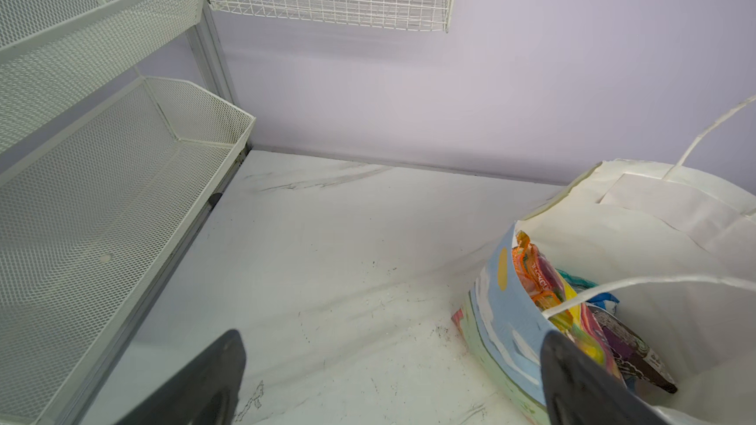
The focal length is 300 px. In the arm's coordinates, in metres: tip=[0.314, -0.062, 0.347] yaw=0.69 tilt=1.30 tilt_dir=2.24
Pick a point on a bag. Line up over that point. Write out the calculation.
Bag: at (710, 267)
Where the gripper would land: below the image
Error right in the image: about 0.308 m
Error up in the image: about 0.114 m
Image right, in the arm's axes = (cos(yaw), sin(yaw)) = (cos(0.69), sin(0.69)) = (0.771, 0.637)
Image up, in the arm's axes = (-sin(yaw), cos(yaw)) = (-0.637, 0.771)
Move = error right * image right + error up * image up = 0.308 * (0.771, 0.637) + 0.114 * (-0.637, 0.771) = (0.165, 0.284) m
New position = tip + move = (0.314, -0.062) + (0.165, 0.284) = (0.479, 0.222) m
Distance to move = sqrt(0.165^2 + 0.284^2) = 0.328 m
Lined up to begin with (within 0.02 m)? 0.328 >= 0.02, so no
